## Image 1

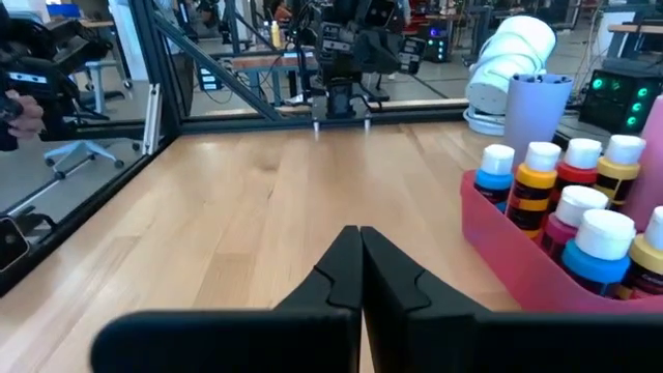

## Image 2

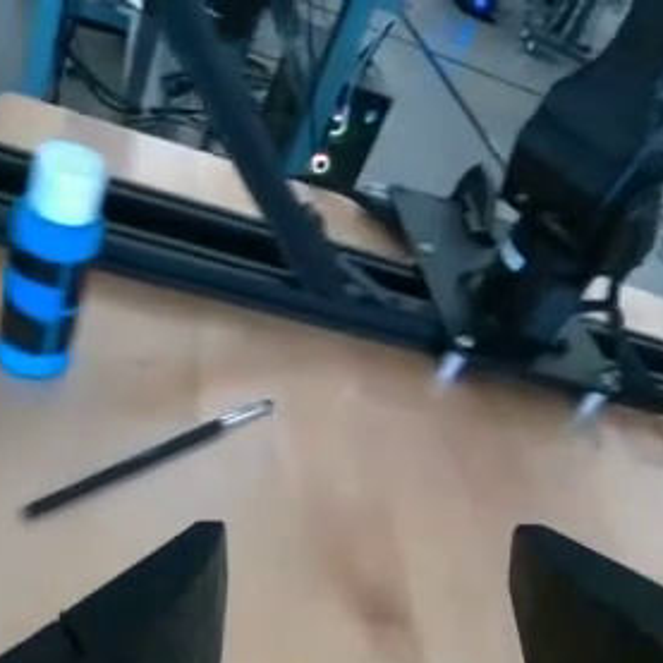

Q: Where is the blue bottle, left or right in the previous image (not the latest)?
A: Right
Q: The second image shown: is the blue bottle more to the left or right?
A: Left
